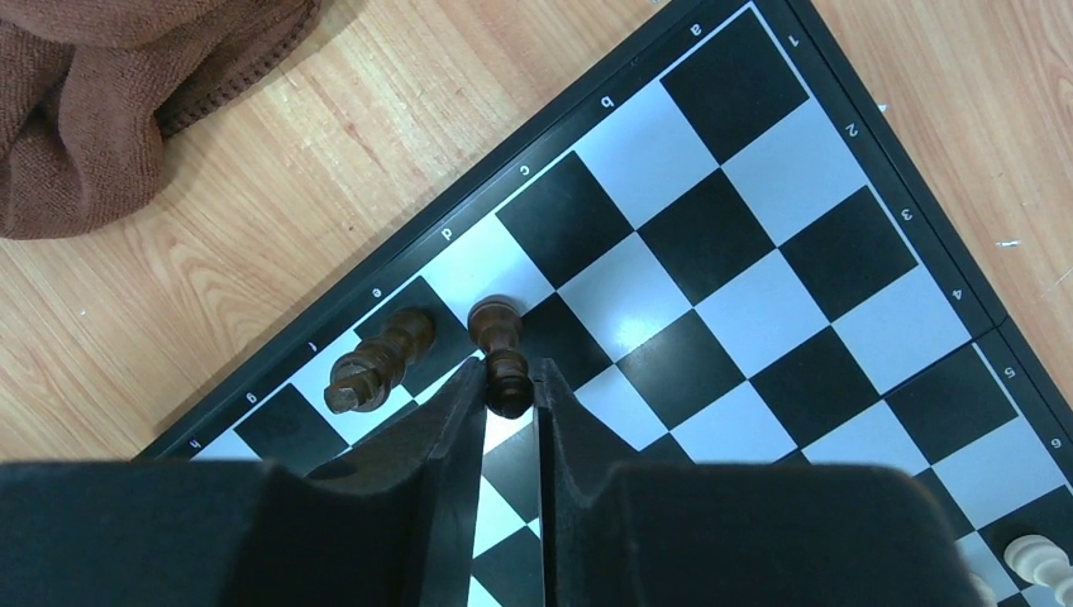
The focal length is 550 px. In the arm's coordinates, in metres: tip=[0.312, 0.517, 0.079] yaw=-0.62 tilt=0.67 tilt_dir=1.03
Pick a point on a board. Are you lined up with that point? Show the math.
Board: at (702, 221)
Going straight down, the gripper lands at: (509, 371)
Error right in the picture ≈ 0.057 m
Error up in the picture ≈ 0.039 m
Picture right, in the arm's axes = (cos(yaw), sin(yaw)) = (cos(-0.62), sin(-0.62)) = (0.814, -0.581)
Picture up, in the arm's axes = (-sin(yaw), cos(yaw)) = (0.581, 0.814)
Move = error right × picture right + error up × picture up = 0.057 × (0.814, -0.581) + 0.039 × (0.581, 0.814) = (0.069, -0.001) m
New position = tip + move = (0.312, 0.517) + (0.069, -0.001) = (0.381, 0.516) m
Distance to move = √(0.069² + (-0.001)²) = 0.069 m
Lined up (within 0.02 m)? 0.069 ≥ 0.02, so no
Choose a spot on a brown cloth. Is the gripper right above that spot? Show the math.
Brown cloth: at (120, 68)
Going straight down, the gripper lands at: (509, 371)
Error right in the picture ≈ -0.114 m
Error up in the picture ≈ 0.083 m
Picture right, in the arm's axes = (cos(yaw), sin(yaw)) = (cos(-0.62), sin(-0.62)) = (0.814, -0.581)
Picture up, in the arm's axes = (-sin(yaw), cos(yaw)) = (0.581, 0.814)
Move = error right × picture right + error up × picture up = -0.114 × (0.814, -0.581) + 0.083 × (0.581, 0.814) = (-0.045, 0.134) m
New position = tip + move = (0.312, 0.517) + (-0.045, 0.134) = (0.267, 0.651) m
Distance to move = √((-0.045)² + 0.134²) = 0.141 m
Lined up (within 0.02 m)? 0.141 ≥ 0.02, so no
